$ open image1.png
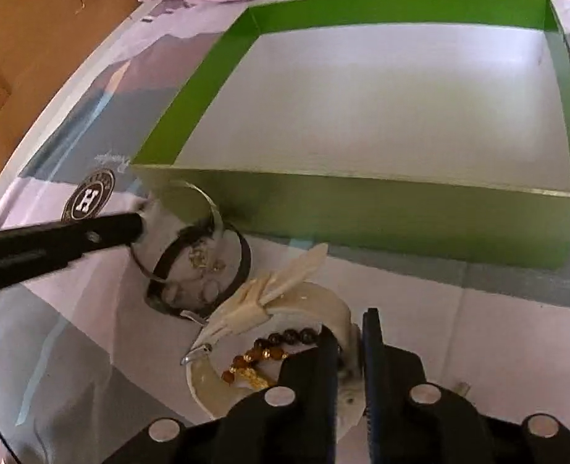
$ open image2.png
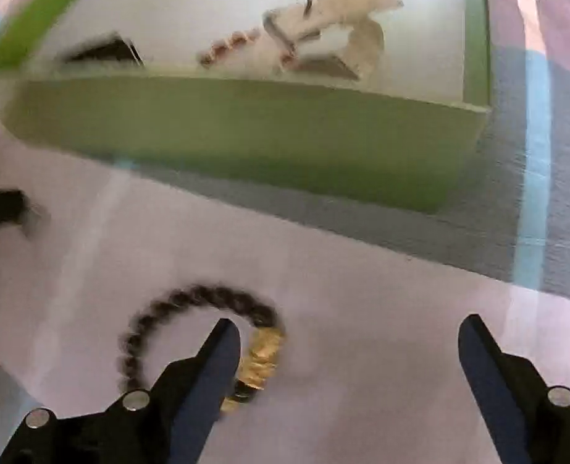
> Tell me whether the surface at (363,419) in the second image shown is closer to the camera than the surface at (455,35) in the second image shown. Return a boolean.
true
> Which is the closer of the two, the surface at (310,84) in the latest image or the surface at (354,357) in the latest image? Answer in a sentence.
The surface at (310,84) in the latest image is nearer.
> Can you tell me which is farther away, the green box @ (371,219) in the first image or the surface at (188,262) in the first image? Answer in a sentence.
I think the surface at (188,262) in the first image.
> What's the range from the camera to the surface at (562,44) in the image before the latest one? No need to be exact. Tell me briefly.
Maybe 7 inches.
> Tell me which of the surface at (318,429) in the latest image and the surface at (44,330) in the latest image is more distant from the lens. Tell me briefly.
Looks like the surface at (44,330) in the latest image.
